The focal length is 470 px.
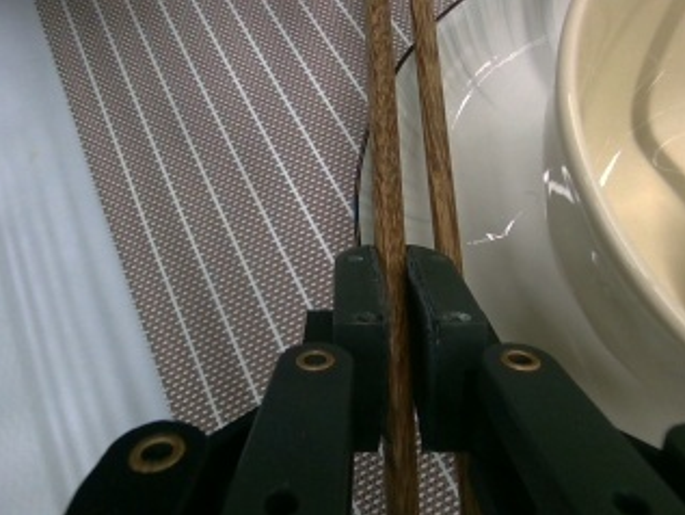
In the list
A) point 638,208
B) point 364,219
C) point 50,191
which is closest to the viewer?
point 638,208

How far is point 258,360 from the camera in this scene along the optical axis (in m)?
0.141

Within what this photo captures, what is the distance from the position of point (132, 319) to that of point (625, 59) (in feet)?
0.517

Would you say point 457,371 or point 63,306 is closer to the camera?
point 457,371

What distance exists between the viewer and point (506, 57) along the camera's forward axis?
0.481ft

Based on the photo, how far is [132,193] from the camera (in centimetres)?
16.9

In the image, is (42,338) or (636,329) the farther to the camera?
(42,338)

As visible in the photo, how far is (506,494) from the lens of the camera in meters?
0.060

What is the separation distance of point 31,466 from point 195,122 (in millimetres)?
124

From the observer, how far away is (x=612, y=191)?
0.410 feet

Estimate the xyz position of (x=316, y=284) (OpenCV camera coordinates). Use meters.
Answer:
(-0.008, 0.008, 0.147)

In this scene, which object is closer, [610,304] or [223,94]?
[610,304]

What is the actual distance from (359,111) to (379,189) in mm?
82

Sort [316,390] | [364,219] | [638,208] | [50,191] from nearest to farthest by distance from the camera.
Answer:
[316,390]
[638,208]
[364,219]
[50,191]

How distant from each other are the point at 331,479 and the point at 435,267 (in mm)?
49

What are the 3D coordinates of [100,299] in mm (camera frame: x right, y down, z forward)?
(-80, 14, 156)

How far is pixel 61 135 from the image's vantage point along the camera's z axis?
7.22 inches

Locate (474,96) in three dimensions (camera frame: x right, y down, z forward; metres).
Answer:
(0.041, -0.050, 0.145)

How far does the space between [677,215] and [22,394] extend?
0.199m

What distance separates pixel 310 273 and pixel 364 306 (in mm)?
73

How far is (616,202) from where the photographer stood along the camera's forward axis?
0.124 meters

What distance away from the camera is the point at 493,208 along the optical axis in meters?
0.139

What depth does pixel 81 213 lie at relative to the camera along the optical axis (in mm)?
169
